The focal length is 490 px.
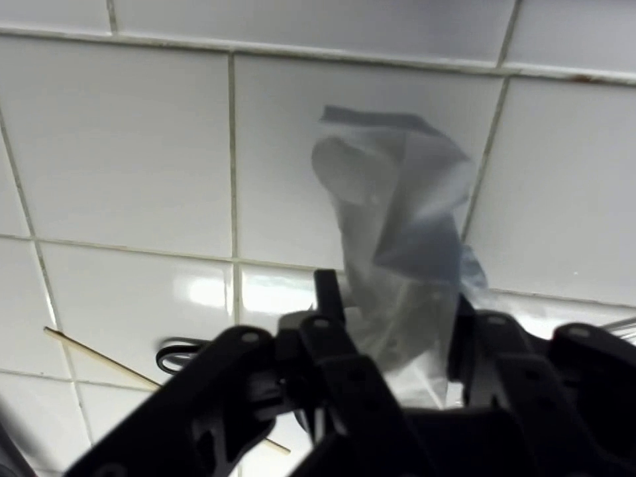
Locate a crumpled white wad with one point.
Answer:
(403, 198)

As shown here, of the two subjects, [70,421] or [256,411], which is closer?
[256,411]

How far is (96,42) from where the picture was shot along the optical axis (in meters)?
0.200

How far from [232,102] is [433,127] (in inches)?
3.40

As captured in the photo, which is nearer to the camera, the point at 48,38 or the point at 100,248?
the point at 48,38

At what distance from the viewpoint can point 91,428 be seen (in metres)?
0.342

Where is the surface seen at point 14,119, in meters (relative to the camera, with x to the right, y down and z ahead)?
(-0.142, -0.056, 0.222)

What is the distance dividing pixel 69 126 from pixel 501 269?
0.709 feet

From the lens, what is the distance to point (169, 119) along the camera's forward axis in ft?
0.706

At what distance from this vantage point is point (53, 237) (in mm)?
256

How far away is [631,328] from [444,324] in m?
0.160

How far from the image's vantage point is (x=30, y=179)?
238mm

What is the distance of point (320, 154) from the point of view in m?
0.213

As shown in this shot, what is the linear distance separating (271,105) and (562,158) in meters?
0.125

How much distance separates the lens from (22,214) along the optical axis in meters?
0.250

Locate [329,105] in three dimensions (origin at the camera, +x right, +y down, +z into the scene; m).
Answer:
(0.005, -0.056, 0.206)

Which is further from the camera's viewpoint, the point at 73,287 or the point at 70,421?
the point at 70,421

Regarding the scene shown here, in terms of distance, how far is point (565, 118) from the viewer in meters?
0.202
